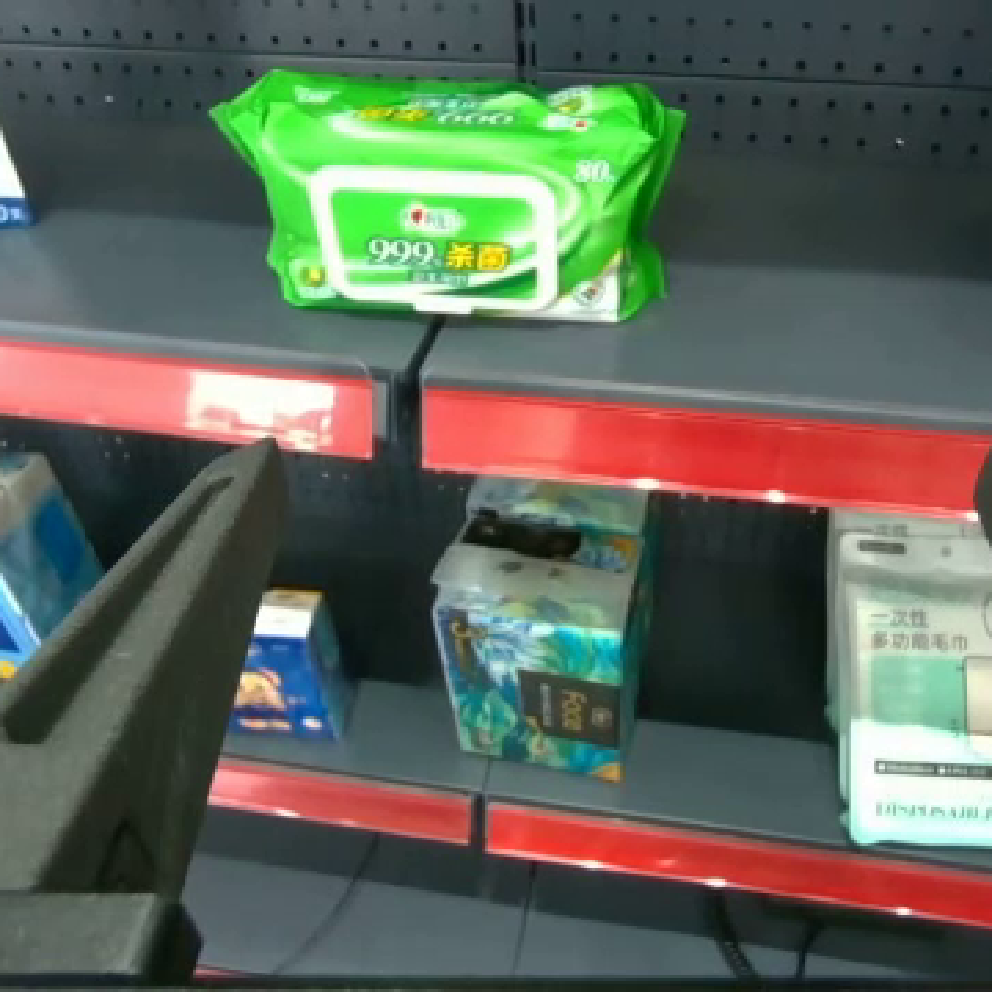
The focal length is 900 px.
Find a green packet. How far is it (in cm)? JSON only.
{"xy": [464, 191], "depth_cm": 41.0}
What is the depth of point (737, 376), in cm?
43.3
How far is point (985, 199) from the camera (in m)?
0.568
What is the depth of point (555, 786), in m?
0.699
